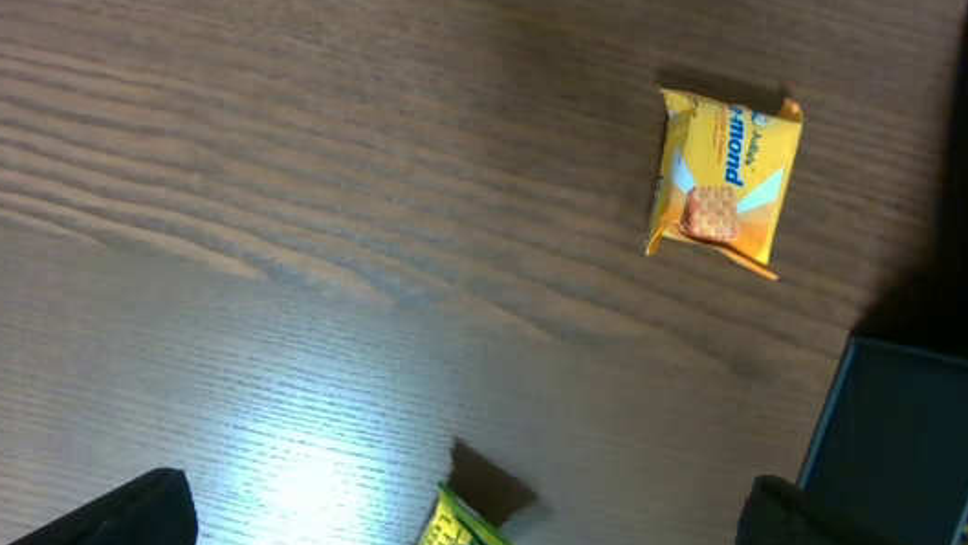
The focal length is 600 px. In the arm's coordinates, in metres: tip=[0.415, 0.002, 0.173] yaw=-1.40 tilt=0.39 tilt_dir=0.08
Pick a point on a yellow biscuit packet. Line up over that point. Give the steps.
Yellow biscuit packet: at (728, 149)
Where the gripper would land: (446, 342)
Error right in the image: about 0.114 m
Error up in the image: about 0.084 m
Image right, in the arm's axes = (cos(yaw), sin(yaw)) = (cos(-1.40), sin(-1.40)) = (0.170, -0.985)
Image up, in the arm's axes = (-sin(yaw), cos(yaw)) = (0.985, 0.170)
Move = error right * image right + error up * image up = 0.114 * (0.170, -0.985) + 0.084 * (0.985, 0.170) = (0.102, -0.098) m
Goal = tip + move = (0.415, 0.002) + (0.102, -0.098) = (0.517, -0.096) m
Distance to move = sqrt(0.102^2 + (-0.098)^2) = 0.141 m
Lined up already (within 0.02 m)? 0.141 >= 0.02, so no
